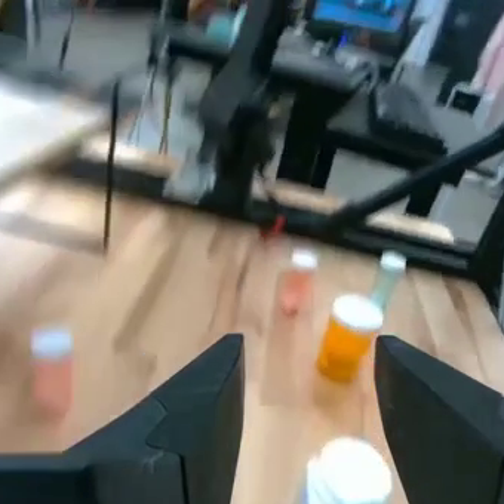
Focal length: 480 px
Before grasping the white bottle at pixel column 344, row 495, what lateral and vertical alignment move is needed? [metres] right by 0.027; down by 0.128
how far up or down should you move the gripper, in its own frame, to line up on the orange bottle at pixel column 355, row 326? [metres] down by 0.122
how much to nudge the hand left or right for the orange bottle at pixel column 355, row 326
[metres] right by 0.060
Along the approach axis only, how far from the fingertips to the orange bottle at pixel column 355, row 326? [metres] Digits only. 0.260
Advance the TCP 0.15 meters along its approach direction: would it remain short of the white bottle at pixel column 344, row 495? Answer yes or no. No.
